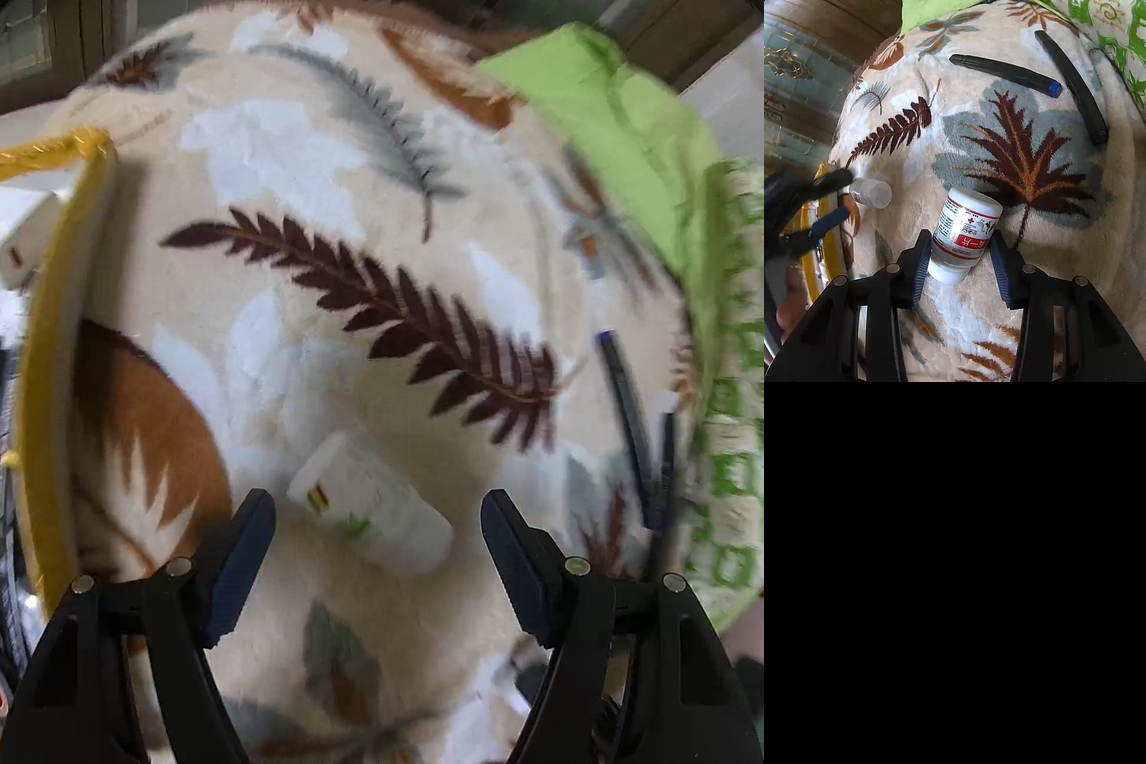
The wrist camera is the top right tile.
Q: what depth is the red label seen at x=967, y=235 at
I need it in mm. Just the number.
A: 98
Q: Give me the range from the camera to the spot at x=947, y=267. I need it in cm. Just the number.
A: 10.5
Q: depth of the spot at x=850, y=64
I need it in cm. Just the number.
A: 74.6
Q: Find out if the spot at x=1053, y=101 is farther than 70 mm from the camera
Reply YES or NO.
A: YES
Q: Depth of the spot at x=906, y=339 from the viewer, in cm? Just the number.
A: 13.8
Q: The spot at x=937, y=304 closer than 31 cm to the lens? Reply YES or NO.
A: YES
